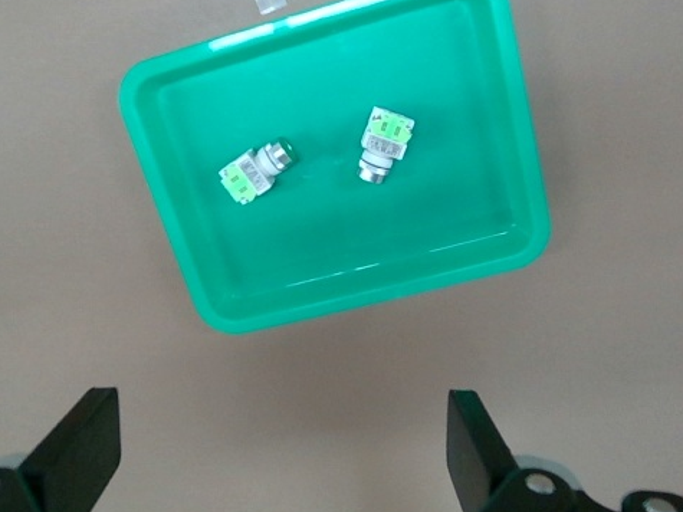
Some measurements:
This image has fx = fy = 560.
Q: Forward distance along the approach axis, fingertips to the green tray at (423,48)? Spell it out.
A: thirty-three centimetres
Q: Can you confirm the green tray lies to the right of the end effector?
A: yes
Q: Up or down, in the image from the gripper's camera, to point the fingers at the green tray?
A: up
